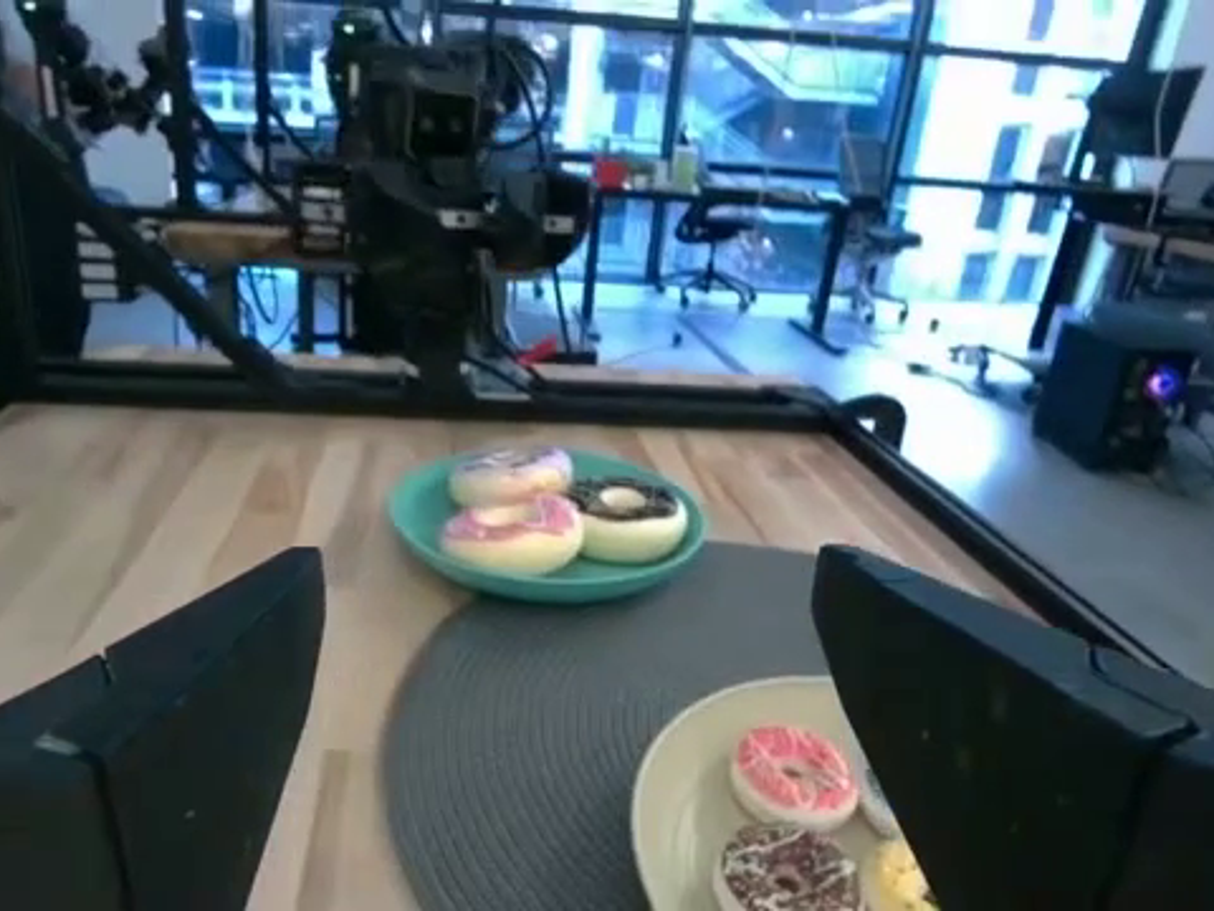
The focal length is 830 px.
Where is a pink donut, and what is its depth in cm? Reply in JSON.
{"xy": [795, 780], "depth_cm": 32.1}
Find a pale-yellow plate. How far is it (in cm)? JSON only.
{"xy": [686, 813], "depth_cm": 31.7}
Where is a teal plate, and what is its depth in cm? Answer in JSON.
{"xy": [585, 580], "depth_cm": 43.6}
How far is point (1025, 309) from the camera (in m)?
4.388
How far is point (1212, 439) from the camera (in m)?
3.386
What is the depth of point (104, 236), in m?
0.685
